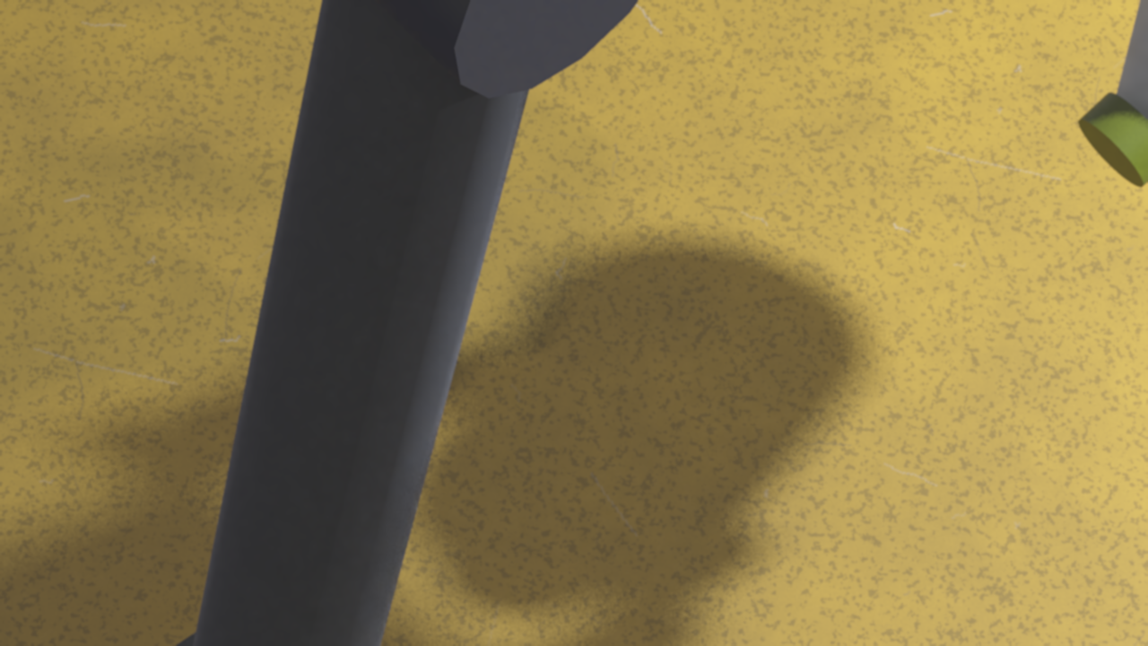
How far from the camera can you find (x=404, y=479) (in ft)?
2.96

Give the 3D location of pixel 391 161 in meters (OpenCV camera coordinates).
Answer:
(-0.041, -0.036, 0.804)

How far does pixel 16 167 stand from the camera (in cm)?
135.7

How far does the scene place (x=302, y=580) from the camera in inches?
36.36

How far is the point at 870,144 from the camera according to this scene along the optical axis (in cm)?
141.0

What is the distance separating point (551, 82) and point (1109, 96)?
30.2cm

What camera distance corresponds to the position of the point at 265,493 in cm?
90.5

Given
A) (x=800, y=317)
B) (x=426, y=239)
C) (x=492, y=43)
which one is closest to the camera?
(x=492, y=43)

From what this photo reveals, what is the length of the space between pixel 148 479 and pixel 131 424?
0.02 metres

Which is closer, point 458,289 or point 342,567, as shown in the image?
point 458,289

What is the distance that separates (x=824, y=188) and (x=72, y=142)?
288 millimetres

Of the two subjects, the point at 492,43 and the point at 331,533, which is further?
the point at 331,533

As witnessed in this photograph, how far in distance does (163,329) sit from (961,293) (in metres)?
0.30

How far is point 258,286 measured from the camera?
1.34 metres

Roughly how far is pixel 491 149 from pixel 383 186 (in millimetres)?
25

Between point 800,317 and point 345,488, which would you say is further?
point 800,317

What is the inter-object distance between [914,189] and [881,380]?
9.3 cm

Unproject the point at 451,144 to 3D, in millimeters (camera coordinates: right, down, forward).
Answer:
(-27, -40, 800)

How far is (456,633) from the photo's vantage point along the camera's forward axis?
1259mm

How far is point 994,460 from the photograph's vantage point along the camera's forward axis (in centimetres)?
132.8

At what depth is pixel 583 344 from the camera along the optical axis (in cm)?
133.8

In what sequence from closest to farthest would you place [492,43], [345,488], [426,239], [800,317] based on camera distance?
[492,43] → [426,239] → [345,488] → [800,317]

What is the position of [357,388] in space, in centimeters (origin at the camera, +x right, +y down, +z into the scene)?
(-5.2, 1.6, 86.4)
